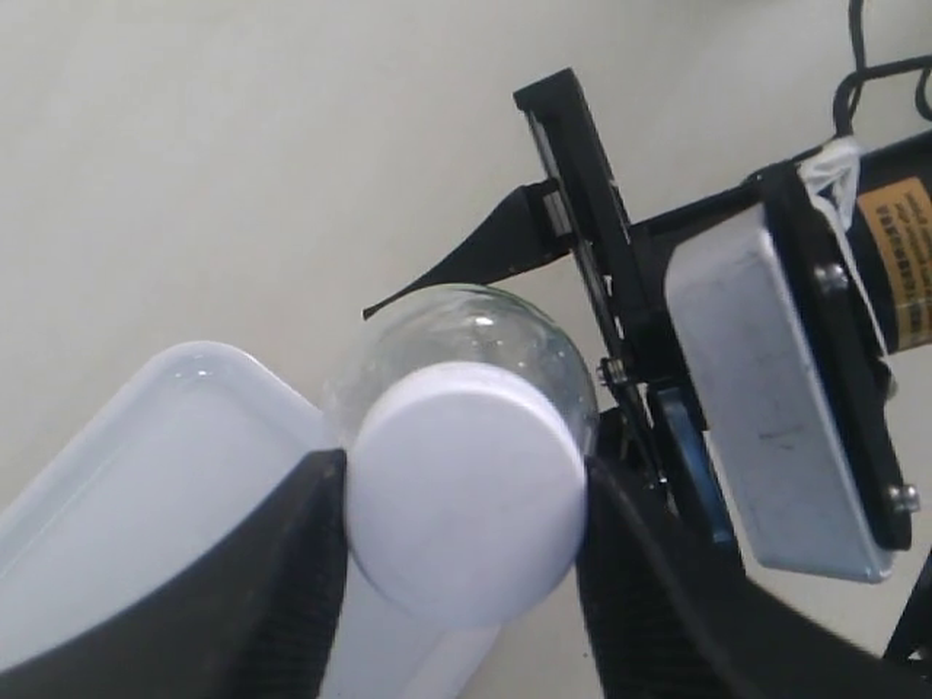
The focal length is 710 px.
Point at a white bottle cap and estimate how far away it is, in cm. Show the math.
Pixel: (468, 474)
Edge pixels: (465, 363), (465, 626)
Apparent size = 626 − 363 = 263 px
Real size ≈ 3.8 cm
Depth = focal length × real size ÷ apparent size = 710 × 3.8 ÷ 263 = 10.3 cm
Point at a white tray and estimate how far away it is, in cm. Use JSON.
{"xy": [195, 440], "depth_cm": 31.0}
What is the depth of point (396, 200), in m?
0.345
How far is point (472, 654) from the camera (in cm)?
10.0
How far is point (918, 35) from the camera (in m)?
0.430
